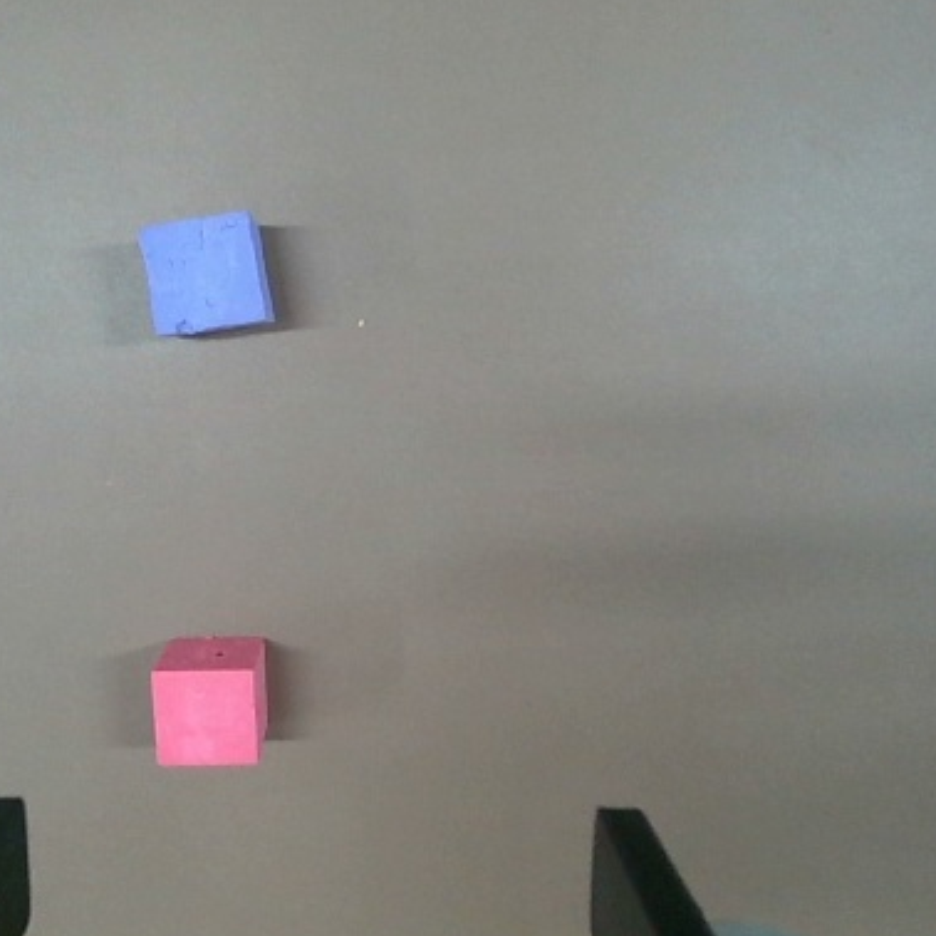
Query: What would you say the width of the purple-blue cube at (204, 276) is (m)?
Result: 0.066 metres.
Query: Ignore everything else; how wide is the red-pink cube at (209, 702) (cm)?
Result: 6.8 centimetres.
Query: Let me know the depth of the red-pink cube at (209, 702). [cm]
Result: 56.1 centimetres.
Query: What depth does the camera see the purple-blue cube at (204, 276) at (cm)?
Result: 51.6 centimetres.
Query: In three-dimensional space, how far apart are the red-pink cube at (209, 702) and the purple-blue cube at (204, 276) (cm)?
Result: 24.3 centimetres.
